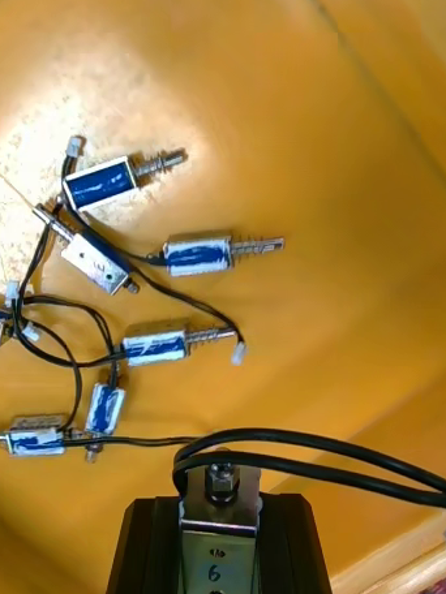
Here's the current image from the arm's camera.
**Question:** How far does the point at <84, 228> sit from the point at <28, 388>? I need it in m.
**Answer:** 0.094

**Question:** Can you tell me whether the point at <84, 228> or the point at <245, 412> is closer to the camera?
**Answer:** point at <84, 228>

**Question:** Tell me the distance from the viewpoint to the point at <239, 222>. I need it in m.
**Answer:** 0.234

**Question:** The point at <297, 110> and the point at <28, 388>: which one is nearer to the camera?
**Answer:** point at <297, 110>

